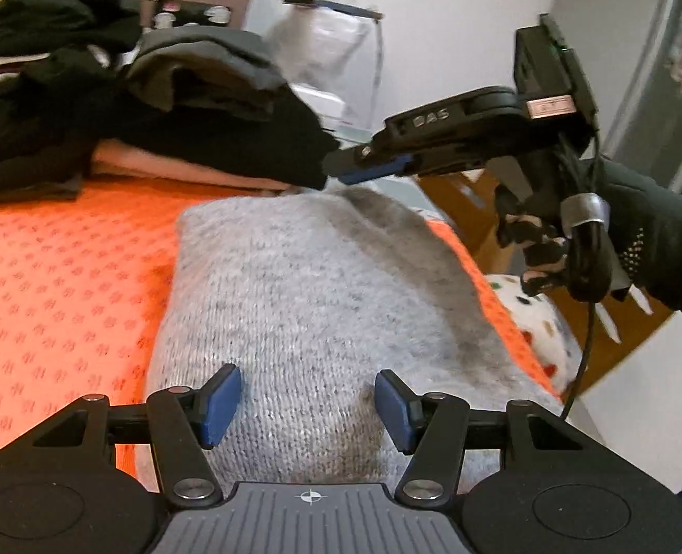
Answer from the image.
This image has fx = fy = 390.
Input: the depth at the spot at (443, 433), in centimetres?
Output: 8.0
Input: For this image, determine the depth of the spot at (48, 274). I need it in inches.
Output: 11.0
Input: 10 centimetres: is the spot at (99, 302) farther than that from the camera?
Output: yep
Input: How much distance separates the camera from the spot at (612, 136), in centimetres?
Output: 95.7
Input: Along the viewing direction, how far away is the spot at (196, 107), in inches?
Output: 15.4
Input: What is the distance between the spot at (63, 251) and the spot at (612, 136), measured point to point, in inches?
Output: 54.1
